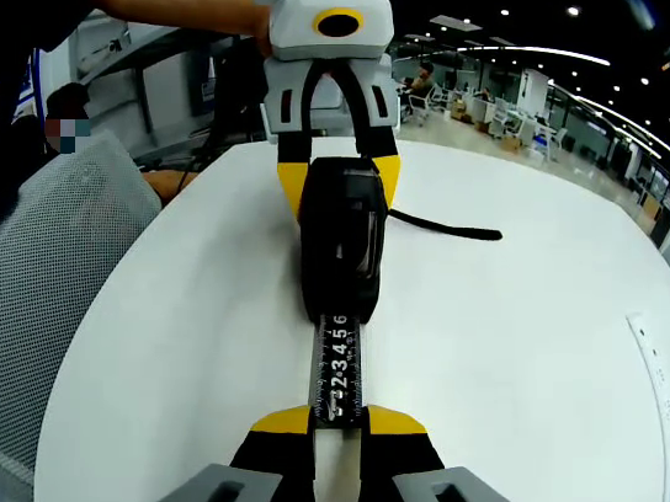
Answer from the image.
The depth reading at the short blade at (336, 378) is 12 centimeters.
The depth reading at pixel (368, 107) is 16 centimeters.
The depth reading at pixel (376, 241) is 14 centimeters.
